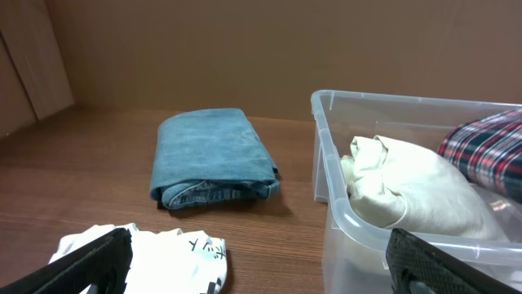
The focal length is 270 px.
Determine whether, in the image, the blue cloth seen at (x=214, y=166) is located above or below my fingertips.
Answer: Above
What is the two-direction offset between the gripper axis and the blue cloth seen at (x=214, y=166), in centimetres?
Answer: Left 6.2 centimetres; down 10.5 centimetres
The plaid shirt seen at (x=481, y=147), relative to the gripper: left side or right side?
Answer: Right
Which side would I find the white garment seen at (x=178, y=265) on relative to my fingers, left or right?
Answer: Left
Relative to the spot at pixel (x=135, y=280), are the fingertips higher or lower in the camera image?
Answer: Higher
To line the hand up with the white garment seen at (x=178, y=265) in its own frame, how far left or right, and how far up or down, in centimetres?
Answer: Left 7.7 centimetres; down 13.2 centimetres
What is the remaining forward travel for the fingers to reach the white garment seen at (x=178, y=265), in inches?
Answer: About 3.9 inches
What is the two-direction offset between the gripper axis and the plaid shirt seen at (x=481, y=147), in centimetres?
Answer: Right 28.9 centimetres; down 7.9 centimetres
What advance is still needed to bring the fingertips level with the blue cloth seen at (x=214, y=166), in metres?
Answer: About 0.236 metres
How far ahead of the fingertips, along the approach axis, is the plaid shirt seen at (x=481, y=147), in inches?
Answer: About 9.4 inches
